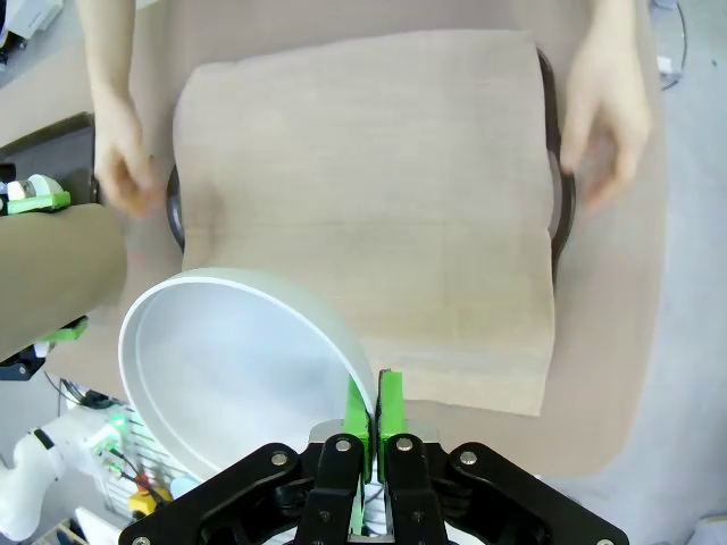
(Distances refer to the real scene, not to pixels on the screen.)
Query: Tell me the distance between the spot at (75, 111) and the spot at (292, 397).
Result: 24.2 inches
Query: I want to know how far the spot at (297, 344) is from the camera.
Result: 6.3 inches
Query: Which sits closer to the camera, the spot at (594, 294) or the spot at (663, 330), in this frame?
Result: the spot at (594, 294)
